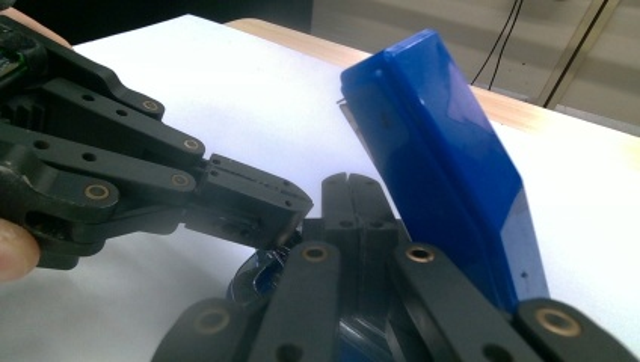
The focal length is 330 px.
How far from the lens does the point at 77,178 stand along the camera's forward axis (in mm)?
80

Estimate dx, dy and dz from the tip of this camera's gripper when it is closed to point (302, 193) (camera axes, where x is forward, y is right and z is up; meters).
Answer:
(0.011, -0.015, 0.002)

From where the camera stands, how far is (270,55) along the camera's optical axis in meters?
0.336

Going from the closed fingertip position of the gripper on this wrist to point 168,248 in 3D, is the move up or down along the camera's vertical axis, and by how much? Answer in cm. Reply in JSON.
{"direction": "down", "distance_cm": 2.7}

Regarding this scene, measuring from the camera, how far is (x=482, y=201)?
0.065 meters

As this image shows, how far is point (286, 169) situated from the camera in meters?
0.208

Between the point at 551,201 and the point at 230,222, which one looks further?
the point at 551,201

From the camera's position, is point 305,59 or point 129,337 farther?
point 305,59

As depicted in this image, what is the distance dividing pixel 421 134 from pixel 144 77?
30.2 centimetres

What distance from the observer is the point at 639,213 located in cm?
19.0

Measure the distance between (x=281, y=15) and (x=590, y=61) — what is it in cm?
100.5

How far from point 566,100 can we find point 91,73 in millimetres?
1428

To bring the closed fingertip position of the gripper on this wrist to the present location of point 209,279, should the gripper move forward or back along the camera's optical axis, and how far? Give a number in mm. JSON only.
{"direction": "forward", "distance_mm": 37}

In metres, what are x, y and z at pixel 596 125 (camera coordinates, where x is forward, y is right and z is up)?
(0.300, 0.256, 0.050)

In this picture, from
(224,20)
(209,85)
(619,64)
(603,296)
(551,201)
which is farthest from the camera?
(619,64)

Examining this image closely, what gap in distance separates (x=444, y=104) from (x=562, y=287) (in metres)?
0.138

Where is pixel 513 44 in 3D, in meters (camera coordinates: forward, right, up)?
(1.133, 0.677, 0.474)

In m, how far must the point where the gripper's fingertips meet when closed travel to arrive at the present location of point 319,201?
0.078

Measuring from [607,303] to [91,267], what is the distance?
0.237 meters

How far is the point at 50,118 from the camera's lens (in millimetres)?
102

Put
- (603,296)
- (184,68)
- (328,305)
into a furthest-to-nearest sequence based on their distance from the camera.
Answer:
(184,68), (603,296), (328,305)

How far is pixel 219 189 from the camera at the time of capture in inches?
4.13

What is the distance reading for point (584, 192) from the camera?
0.201 m

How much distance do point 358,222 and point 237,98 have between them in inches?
9.08

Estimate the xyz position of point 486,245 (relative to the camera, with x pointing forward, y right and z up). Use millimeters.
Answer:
(65, 33, -13)

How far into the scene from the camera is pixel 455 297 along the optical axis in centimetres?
4.7

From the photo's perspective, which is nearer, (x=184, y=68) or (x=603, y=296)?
(x=603, y=296)
